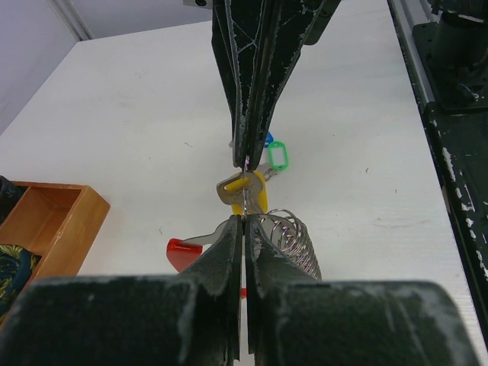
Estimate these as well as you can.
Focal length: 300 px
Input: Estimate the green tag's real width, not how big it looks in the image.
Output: 2.3 centimetres
